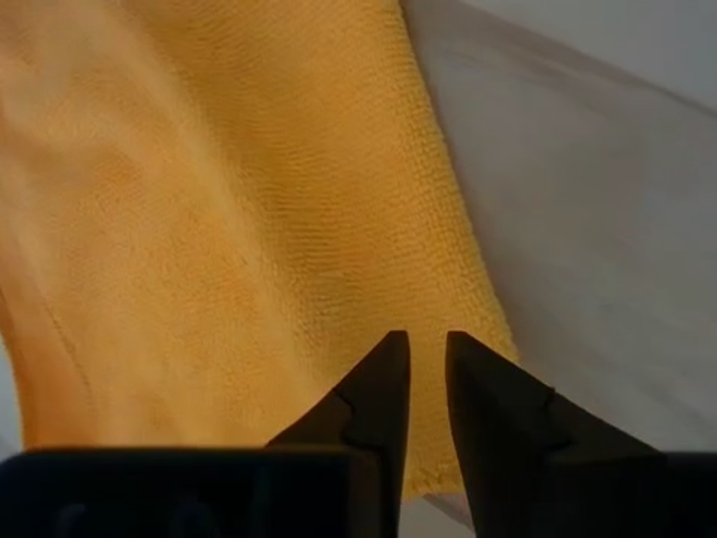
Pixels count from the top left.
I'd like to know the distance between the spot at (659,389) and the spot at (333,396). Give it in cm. 9.4 cm
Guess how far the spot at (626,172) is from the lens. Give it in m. 0.114 m
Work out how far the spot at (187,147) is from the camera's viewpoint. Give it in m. 0.162 m
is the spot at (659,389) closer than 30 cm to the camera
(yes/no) yes
